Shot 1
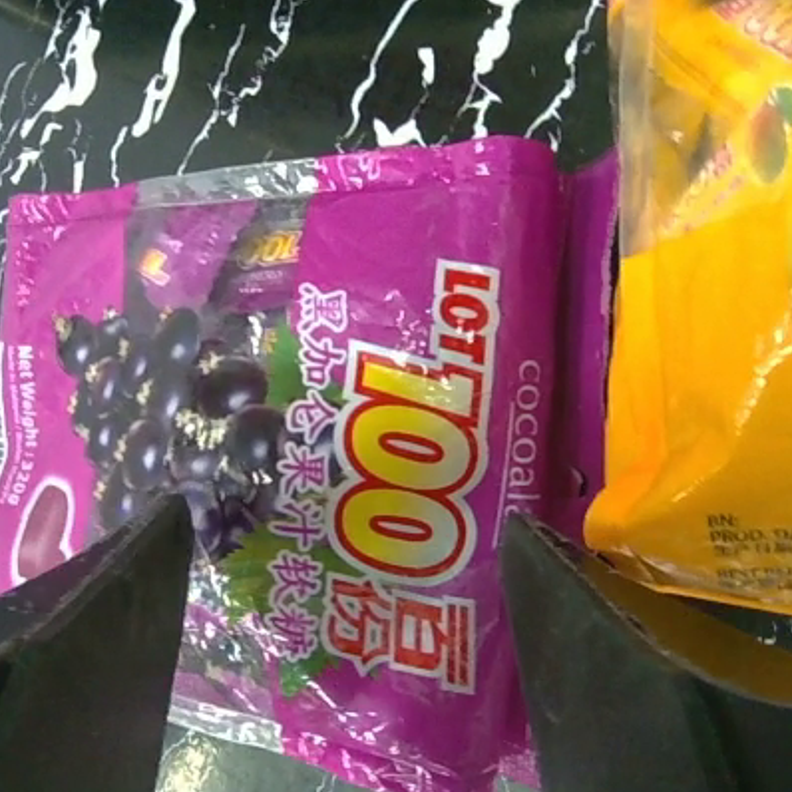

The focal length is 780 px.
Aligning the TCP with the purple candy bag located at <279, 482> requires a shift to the left.
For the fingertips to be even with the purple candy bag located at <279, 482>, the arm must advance 0.6cm.
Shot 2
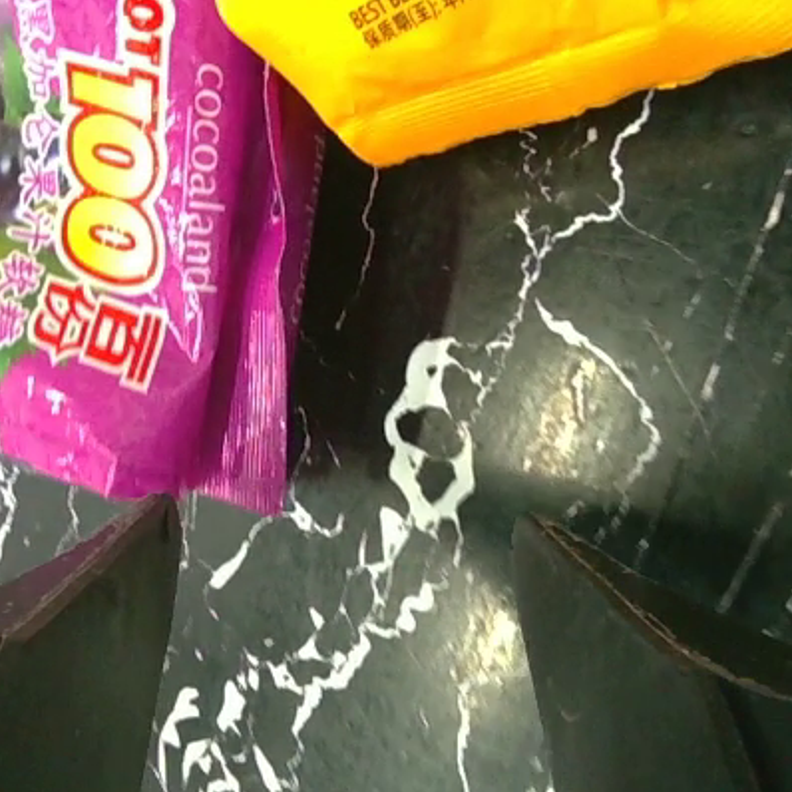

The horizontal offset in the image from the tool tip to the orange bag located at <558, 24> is 3.4cm right.
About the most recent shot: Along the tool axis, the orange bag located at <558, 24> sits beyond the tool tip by 4.1cm.
